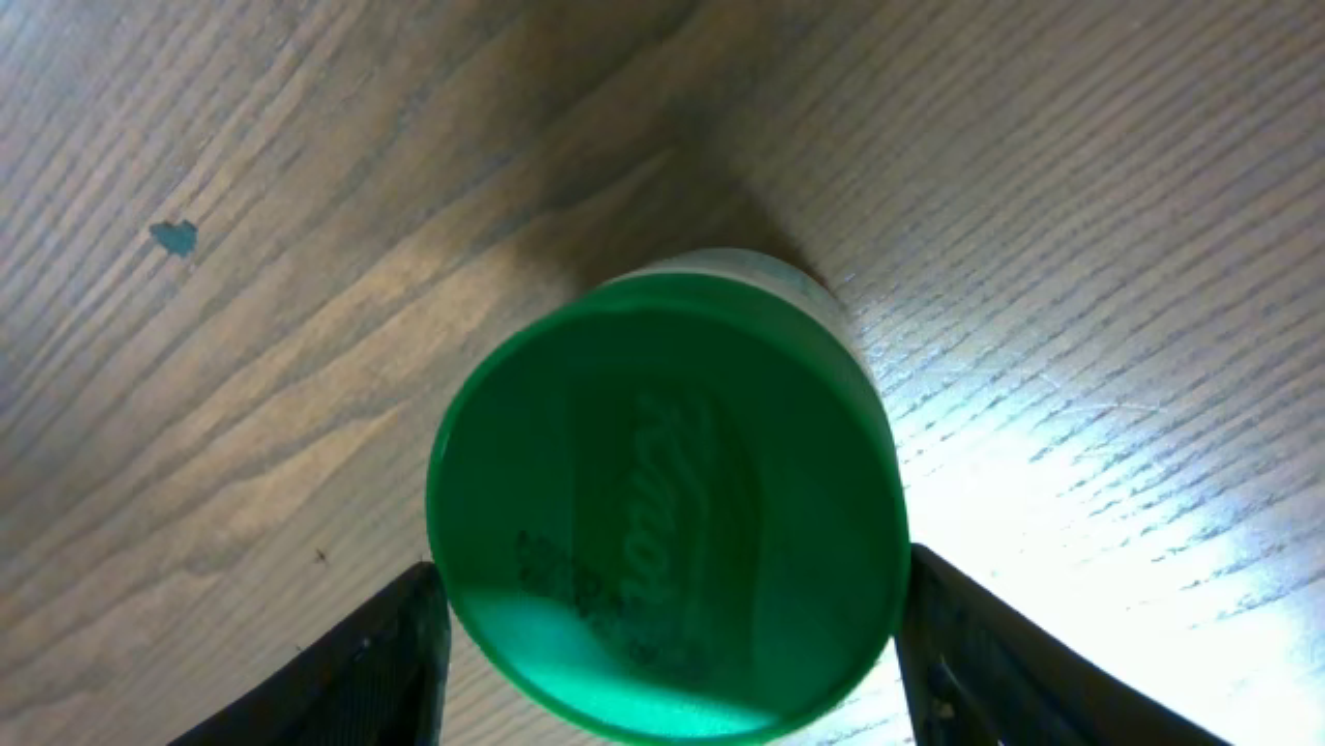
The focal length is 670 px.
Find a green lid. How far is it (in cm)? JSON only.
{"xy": [669, 514], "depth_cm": 8.3}
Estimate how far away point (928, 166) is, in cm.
14.7
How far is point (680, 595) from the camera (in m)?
0.085
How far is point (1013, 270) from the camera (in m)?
0.148
